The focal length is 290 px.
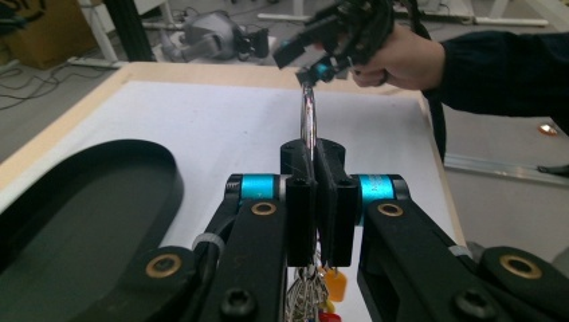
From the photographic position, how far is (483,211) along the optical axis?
40.44 inches

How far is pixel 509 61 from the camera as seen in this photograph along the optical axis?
32.2cm

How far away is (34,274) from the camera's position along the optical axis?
0.265 meters

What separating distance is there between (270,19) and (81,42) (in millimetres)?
1487

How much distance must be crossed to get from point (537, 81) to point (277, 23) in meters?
2.452

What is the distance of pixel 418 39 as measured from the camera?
334 mm

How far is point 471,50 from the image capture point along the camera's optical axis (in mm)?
333

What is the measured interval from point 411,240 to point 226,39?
6.447ft

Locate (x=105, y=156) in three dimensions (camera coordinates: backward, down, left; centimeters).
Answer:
(-35.8, -0.6, 22.2)

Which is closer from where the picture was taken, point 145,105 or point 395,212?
point 395,212

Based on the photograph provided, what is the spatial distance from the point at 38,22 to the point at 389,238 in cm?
264.3

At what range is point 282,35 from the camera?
7.511 feet

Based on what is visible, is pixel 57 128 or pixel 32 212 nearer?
pixel 32 212

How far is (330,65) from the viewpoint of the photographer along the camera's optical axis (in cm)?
29.5

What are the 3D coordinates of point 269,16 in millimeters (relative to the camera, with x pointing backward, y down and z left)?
(-2534, -1259, 136)

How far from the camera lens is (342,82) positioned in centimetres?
49.3

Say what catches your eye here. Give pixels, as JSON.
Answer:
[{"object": "ring", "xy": [307, 117]}]

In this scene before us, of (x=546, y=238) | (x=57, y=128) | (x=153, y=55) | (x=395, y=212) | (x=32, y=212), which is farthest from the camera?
(x=153, y=55)
